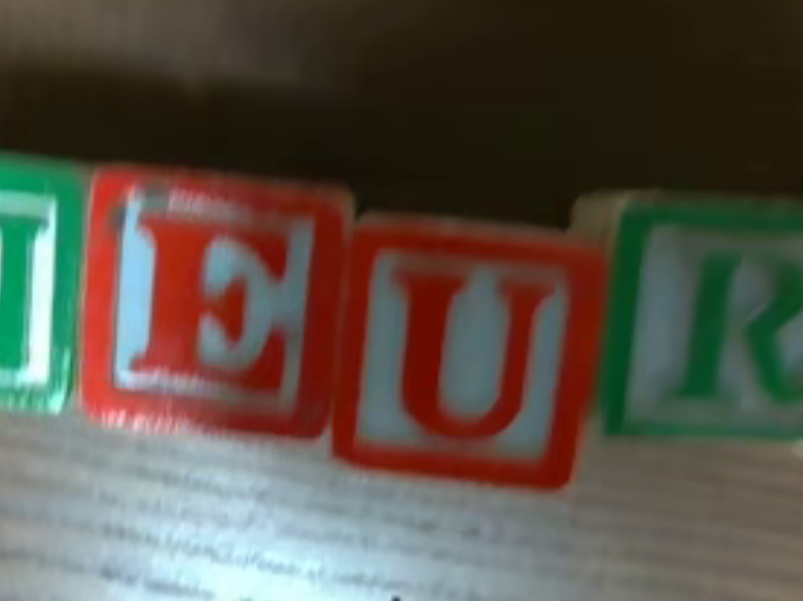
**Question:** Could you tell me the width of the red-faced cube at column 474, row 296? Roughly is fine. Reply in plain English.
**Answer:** In reality, the red-faced cube at column 474, row 296 is 3 cm wide.

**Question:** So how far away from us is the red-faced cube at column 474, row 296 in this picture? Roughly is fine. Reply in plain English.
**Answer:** The distance from the camera to the red-faced cube at column 474, row 296 is 11 cm.

